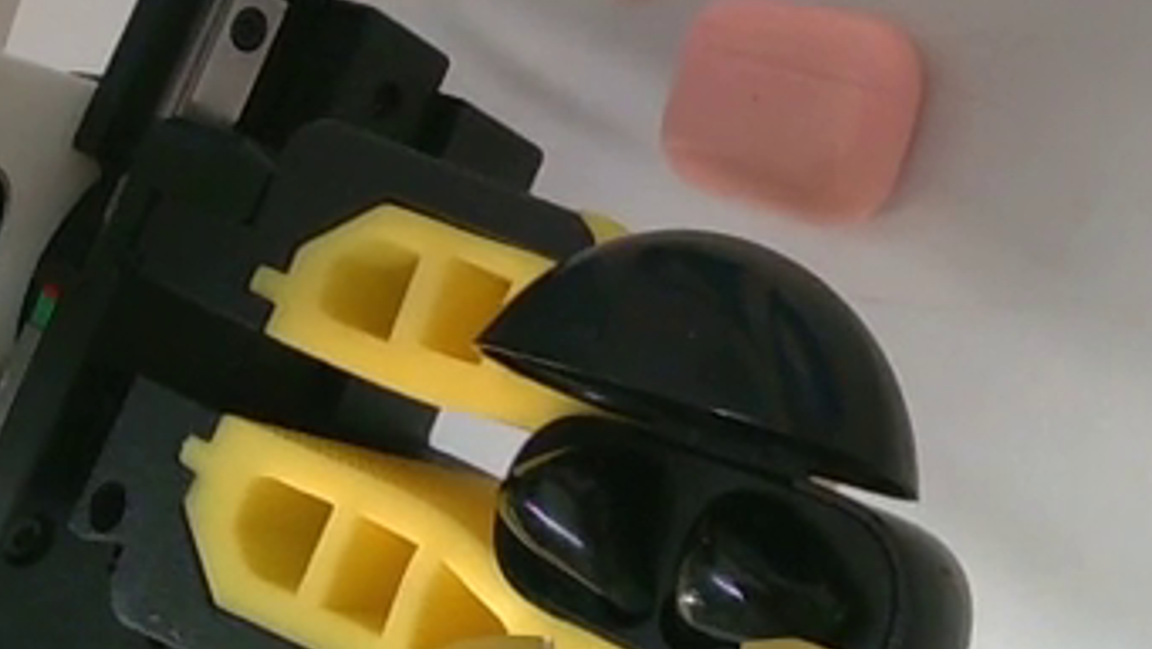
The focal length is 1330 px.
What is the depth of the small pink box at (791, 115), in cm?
27.5
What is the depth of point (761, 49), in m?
0.282
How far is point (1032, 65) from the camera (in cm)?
26.0
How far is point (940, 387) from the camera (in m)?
0.264
